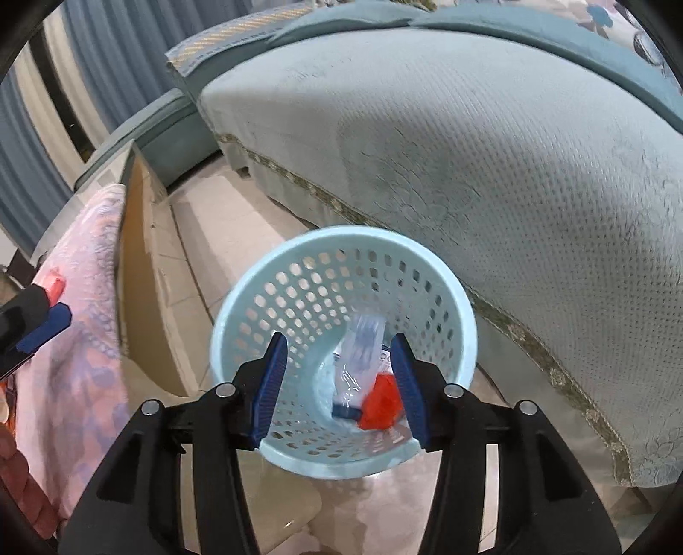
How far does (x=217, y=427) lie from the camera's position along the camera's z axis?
0.059 m

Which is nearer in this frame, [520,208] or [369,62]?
[520,208]

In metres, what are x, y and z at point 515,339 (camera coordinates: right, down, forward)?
(0.213, 0.076, 0.265)

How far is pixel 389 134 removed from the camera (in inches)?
8.80

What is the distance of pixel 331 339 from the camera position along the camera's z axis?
0.437 metres

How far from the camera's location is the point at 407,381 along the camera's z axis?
3.64 inches

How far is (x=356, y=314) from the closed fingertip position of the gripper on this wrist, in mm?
308

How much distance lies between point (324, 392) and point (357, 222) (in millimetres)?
278

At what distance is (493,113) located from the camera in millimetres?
145

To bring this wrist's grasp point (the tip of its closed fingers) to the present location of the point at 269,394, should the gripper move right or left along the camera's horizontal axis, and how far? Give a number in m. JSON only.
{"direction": "left", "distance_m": 0.027}

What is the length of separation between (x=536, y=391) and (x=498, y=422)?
1.095 feet

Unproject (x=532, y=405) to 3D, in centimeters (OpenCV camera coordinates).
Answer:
(6.3, 4.2, 6.2)

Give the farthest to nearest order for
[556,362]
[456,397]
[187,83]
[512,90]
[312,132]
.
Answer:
[187,83], [312,132], [556,362], [512,90], [456,397]

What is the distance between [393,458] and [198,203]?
1065mm

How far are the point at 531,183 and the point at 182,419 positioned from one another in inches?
9.06

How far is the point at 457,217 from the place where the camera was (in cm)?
23.2

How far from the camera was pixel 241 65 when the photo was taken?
607 mm

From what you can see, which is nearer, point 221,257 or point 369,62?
point 369,62

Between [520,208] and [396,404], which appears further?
[396,404]

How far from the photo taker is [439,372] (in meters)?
0.088

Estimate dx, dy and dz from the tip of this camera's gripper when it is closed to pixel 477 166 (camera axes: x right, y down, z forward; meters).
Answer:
(0.105, -0.123, 0.043)

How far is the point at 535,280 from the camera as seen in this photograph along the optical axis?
0.191m

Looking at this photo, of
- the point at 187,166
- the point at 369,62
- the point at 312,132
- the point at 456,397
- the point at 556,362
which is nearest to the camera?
the point at 456,397

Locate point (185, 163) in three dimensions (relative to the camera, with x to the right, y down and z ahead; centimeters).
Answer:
(-75.2, -55.1, 102.3)

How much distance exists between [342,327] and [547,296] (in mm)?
330

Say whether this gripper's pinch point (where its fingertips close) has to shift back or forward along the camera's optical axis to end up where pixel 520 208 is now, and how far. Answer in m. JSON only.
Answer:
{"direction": "forward", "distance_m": 0.033}

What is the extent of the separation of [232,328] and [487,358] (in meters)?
0.365
